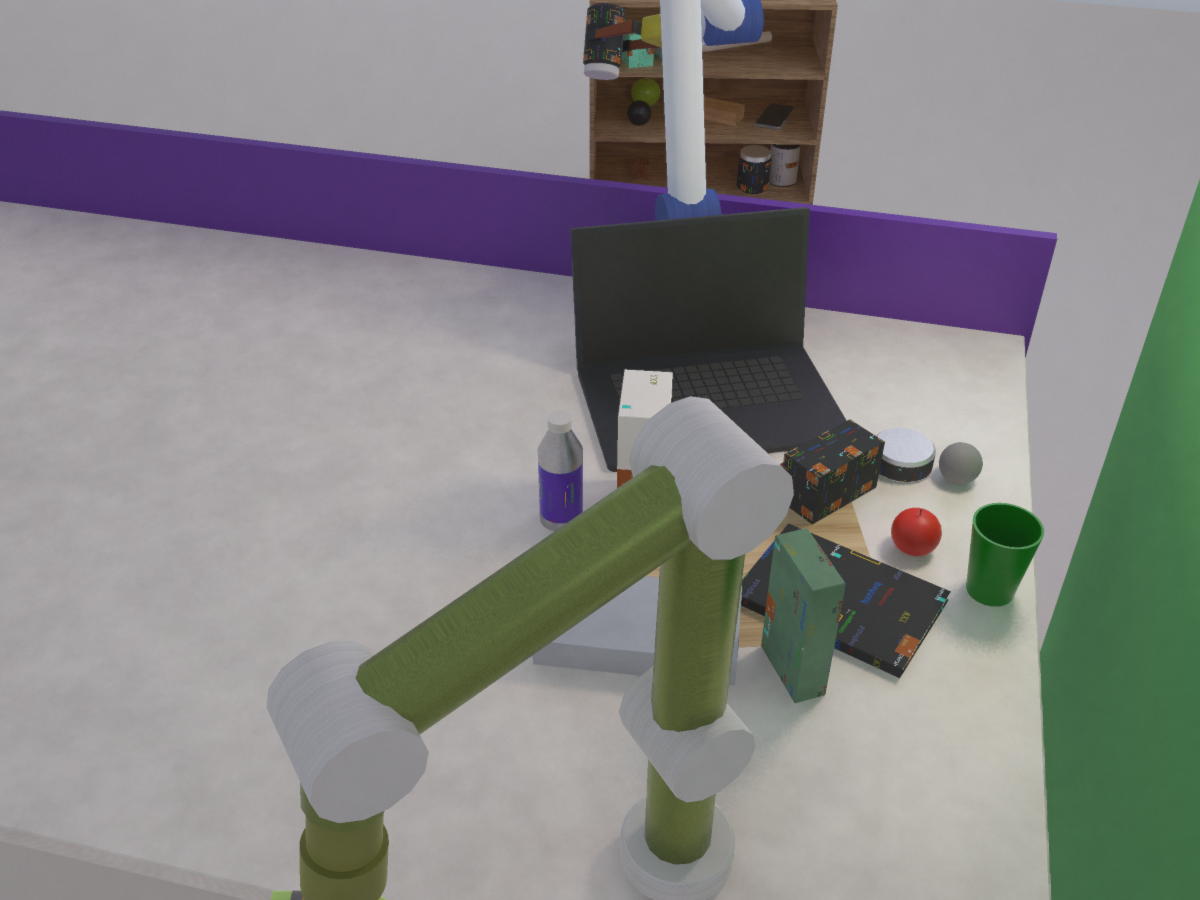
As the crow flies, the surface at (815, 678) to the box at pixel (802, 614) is ten centimetres.
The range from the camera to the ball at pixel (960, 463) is one hundred sixty-one centimetres.
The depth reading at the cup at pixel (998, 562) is one hundred forty-two centimetres.
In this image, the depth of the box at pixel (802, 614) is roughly one hundred twenty-eight centimetres.
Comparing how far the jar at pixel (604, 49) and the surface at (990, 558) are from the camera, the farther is the jar at pixel (604, 49).
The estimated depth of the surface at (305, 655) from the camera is eighty-five centimetres.
